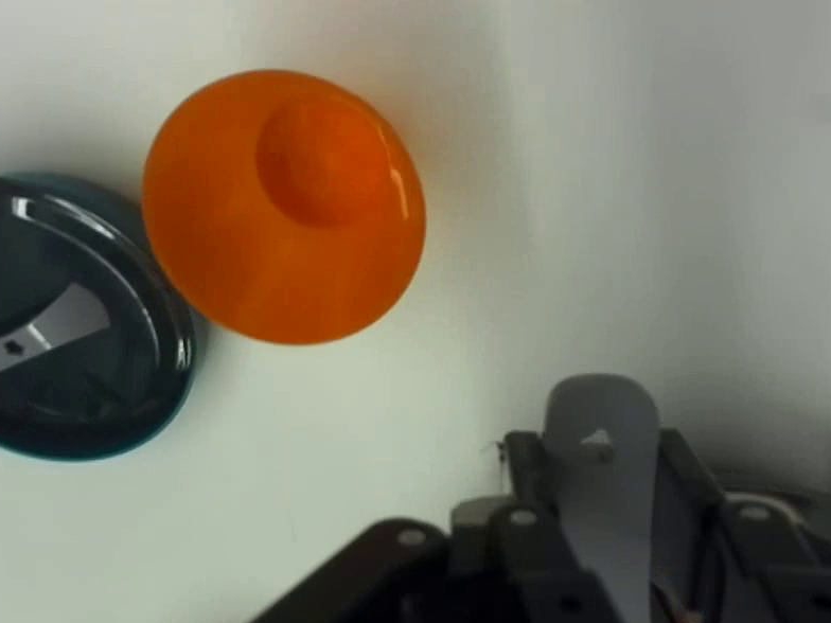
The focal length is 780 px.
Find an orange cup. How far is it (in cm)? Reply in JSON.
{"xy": [280, 181], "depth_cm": 29.0}
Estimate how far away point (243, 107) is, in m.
0.244
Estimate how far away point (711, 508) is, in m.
0.135
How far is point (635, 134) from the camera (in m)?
0.289
